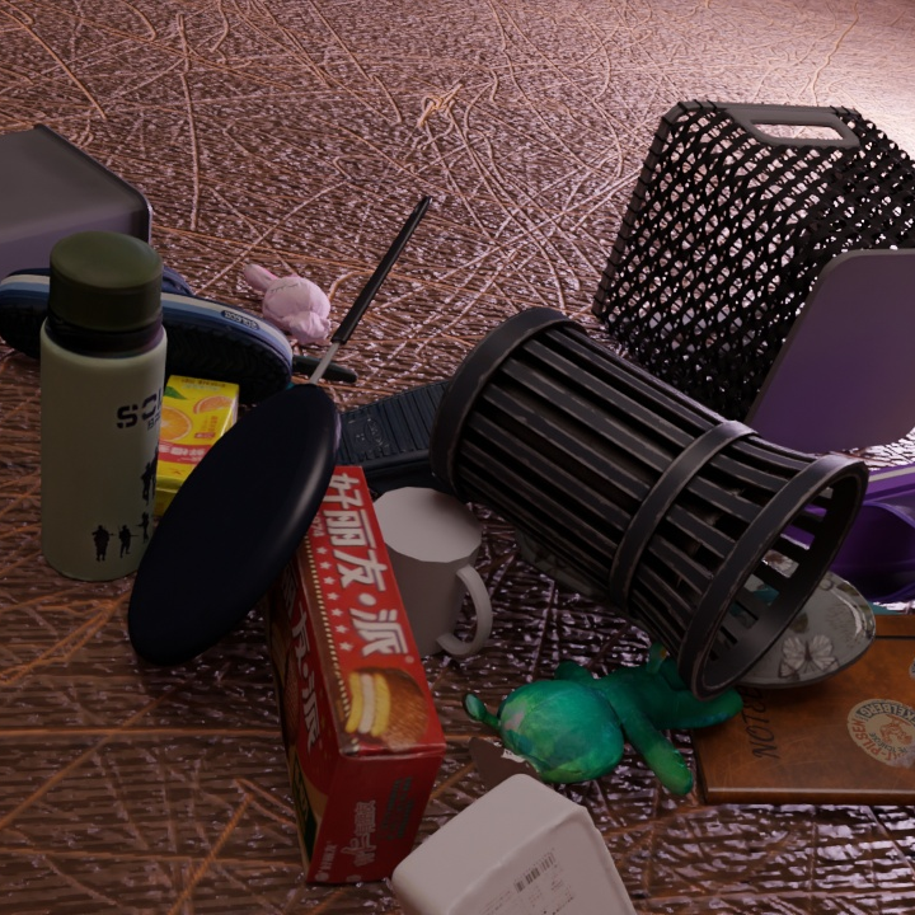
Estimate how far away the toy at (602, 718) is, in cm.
72.6
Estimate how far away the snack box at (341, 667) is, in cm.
69.6
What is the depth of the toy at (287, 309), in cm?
109.4
